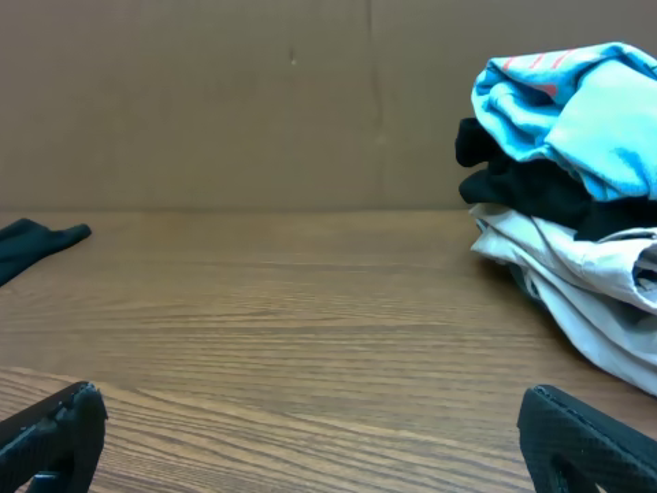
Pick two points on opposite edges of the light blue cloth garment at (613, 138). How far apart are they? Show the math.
Real span ≈ 10.8 cm
Endpoints: (607, 201), (623, 44)
Span in pixels = √((623 - 607)² + (201 - 44)²) = 158 px
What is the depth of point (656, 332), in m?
0.273
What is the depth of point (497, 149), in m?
0.405
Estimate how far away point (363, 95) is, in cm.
55.6
